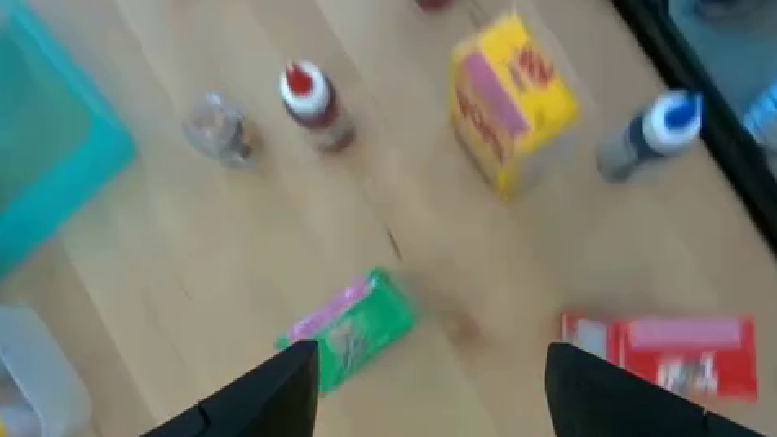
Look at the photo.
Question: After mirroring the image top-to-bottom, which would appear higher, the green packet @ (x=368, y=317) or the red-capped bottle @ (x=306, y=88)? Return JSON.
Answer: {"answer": "the green packet"}

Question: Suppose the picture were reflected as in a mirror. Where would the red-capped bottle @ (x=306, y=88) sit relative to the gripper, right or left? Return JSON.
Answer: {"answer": "right"}

